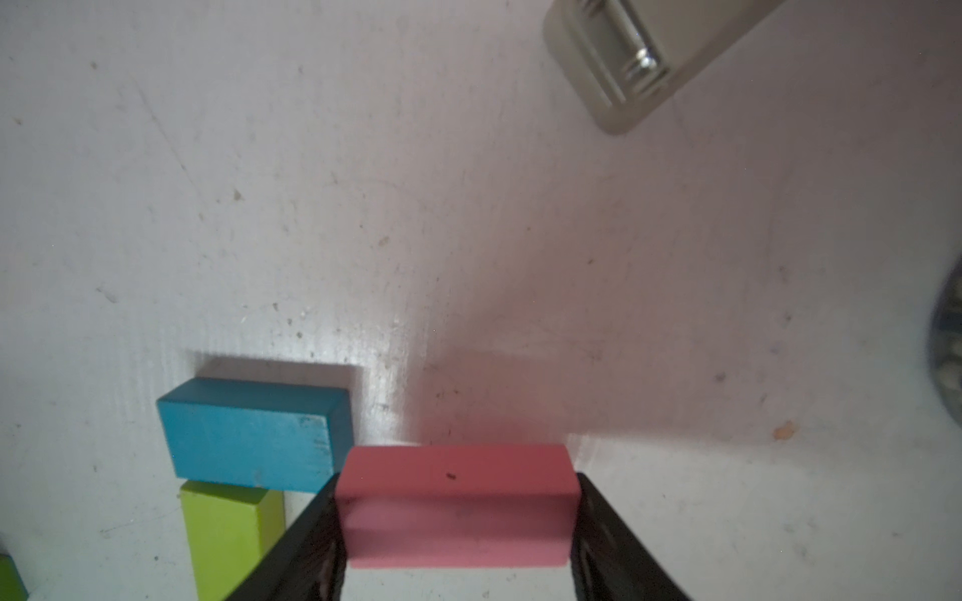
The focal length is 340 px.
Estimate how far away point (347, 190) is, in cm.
9.5
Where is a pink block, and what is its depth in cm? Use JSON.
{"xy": [476, 506], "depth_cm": 8.1}
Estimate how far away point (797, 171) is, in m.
0.083
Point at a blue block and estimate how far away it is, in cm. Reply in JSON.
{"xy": [258, 434], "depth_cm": 10.7}
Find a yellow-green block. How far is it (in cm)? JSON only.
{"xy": [232, 516], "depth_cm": 12.1}
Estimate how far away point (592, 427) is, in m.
0.109
